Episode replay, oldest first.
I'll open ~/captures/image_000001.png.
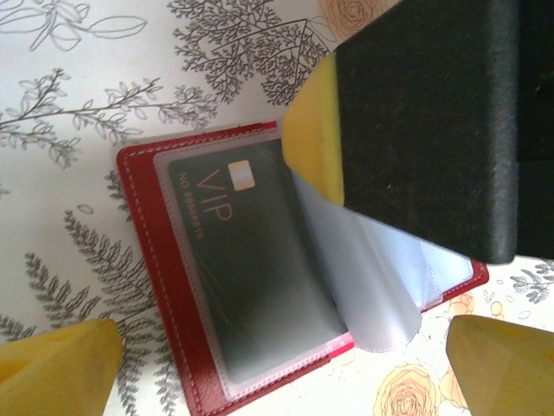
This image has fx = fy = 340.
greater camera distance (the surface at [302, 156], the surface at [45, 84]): The surface at [45, 84].
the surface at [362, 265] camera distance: 12.7cm.
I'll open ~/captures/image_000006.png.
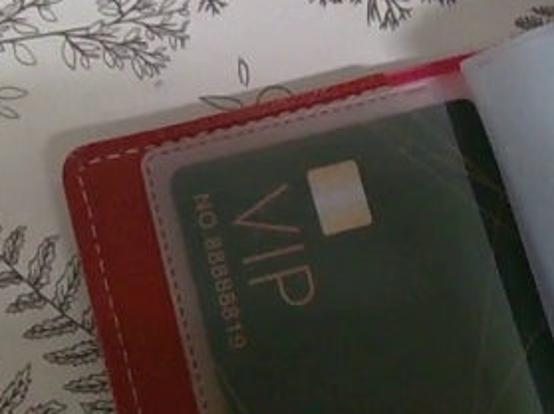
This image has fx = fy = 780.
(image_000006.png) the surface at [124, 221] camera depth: 12.5cm.
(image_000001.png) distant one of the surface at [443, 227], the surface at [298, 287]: The surface at [298, 287].
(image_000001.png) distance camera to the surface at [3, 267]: 10.9cm.
